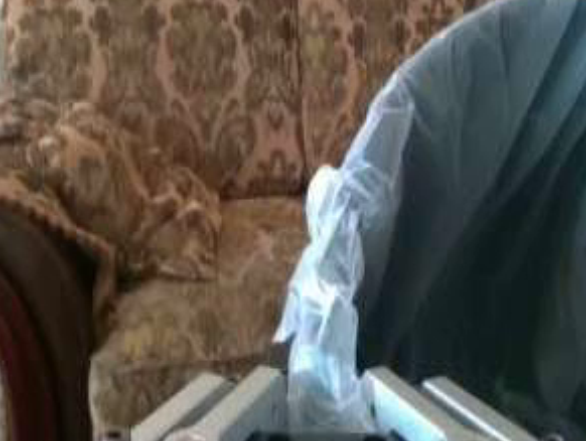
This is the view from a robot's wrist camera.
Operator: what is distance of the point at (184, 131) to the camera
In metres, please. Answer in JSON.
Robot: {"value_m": 1.64}
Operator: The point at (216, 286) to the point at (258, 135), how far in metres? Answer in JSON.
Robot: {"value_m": 0.52}
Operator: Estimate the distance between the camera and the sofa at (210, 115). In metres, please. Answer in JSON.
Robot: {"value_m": 1.66}
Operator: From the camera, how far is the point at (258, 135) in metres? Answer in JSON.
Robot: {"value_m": 1.70}
